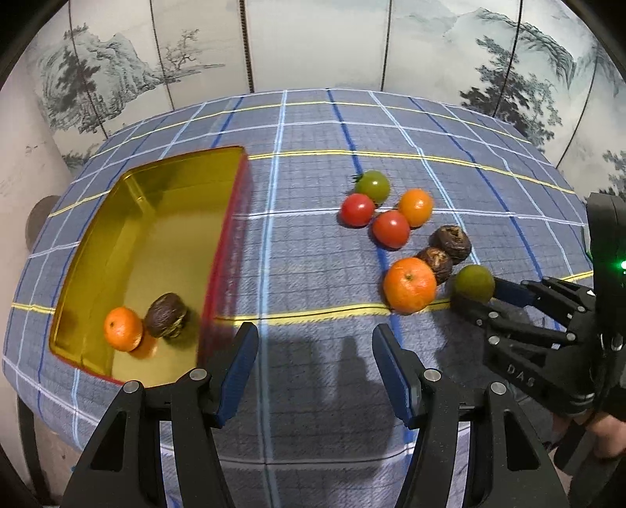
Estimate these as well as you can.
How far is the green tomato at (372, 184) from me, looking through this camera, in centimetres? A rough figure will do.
Close to 22 centimetres.

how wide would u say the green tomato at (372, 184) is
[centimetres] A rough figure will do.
Close to 4 centimetres.

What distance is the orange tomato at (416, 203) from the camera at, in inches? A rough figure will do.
That's 8 inches.

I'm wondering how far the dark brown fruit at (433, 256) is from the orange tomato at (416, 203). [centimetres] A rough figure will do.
Estimated: 6 centimetres.

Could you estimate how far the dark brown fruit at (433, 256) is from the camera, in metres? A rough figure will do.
The camera is 0.18 metres from the dark brown fruit at (433, 256).

